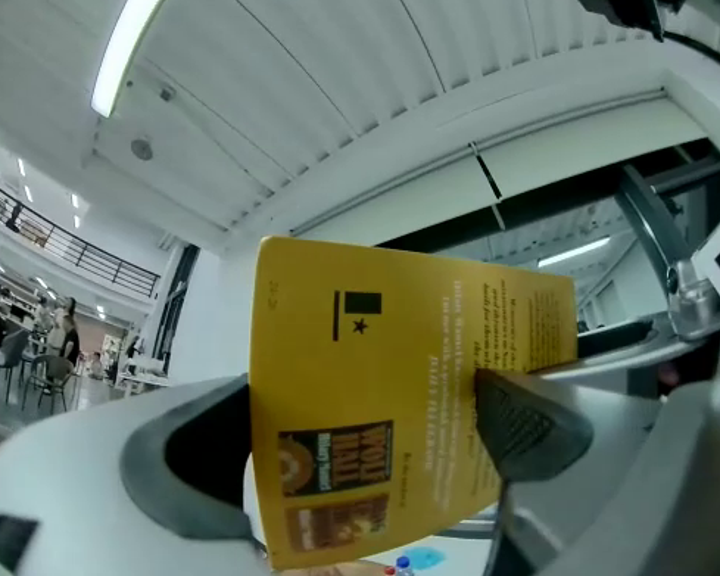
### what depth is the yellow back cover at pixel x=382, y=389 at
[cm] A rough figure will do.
9 cm.

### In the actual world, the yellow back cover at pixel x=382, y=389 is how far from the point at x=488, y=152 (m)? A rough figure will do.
1.60 m.

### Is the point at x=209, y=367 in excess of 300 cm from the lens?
No.

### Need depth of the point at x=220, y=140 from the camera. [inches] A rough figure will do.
54 in.

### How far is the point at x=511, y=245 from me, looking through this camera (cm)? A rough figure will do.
278 cm.

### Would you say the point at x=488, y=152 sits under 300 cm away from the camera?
Yes.

